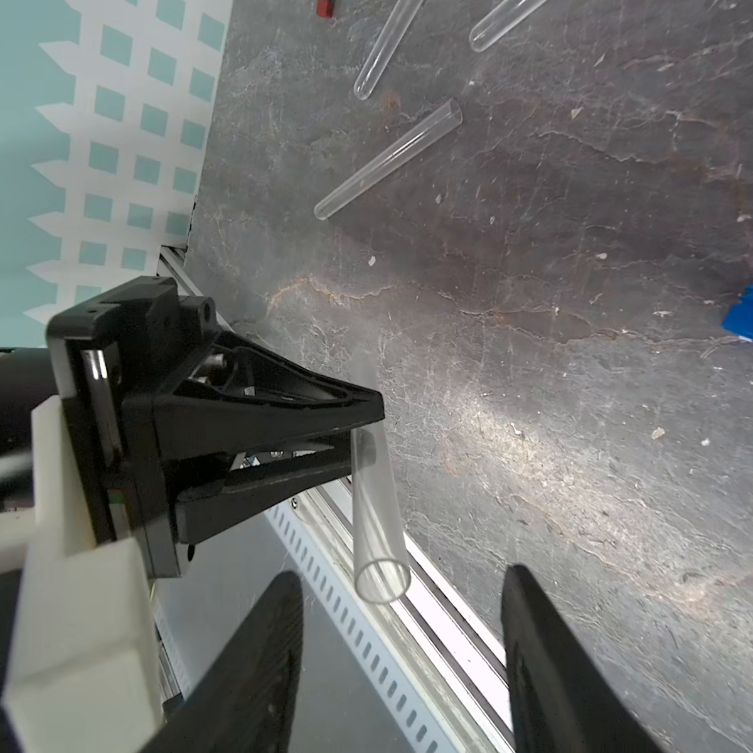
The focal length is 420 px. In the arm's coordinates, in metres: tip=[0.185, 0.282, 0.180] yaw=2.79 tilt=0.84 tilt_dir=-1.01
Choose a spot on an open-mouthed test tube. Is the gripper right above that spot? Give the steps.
Open-mouthed test tube: pixel (395, 35)
Going straight down, the gripper lands at: (613, 472)
Offset right in the image ≈ -0.149 m
Offset up in the image ≈ 0.284 m
Image right, in the arm's axes = (cos(yaw), sin(yaw)) = (cos(2.79), sin(2.79)) = (-0.939, 0.344)
Image up, in the arm's axes = (-sin(yaw), cos(yaw)) = (-0.344, -0.939)
Move = offset right × image right + offset up × image up = -0.149 × (-0.939, 0.344) + 0.284 × (-0.344, -0.939) = (0.042, -0.318) m
Goal = tip + move = (0.185, 0.282) + (0.042, -0.318) = (0.227, -0.036) m
Length of the move = √(0.042² + (-0.318)²) = 0.321 m
Lined up (within 0.02 m)? 0.321 ≥ 0.02, so no
